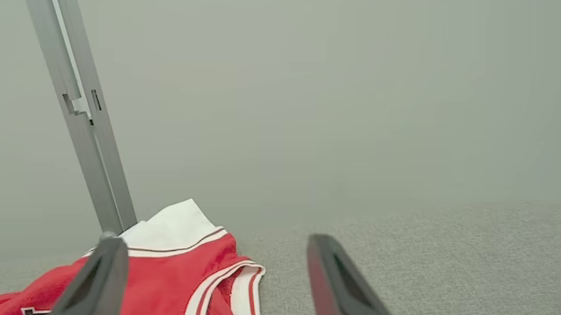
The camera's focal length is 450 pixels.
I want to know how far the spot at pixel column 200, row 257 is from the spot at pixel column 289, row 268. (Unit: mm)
about 82mm

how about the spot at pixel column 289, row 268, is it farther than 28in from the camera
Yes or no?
no

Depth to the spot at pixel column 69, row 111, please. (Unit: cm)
about 74.7cm

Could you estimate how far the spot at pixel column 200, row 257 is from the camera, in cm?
about 40.9cm

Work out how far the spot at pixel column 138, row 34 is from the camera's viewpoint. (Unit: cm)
about 72.4cm

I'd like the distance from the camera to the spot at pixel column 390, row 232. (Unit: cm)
about 45.8cm

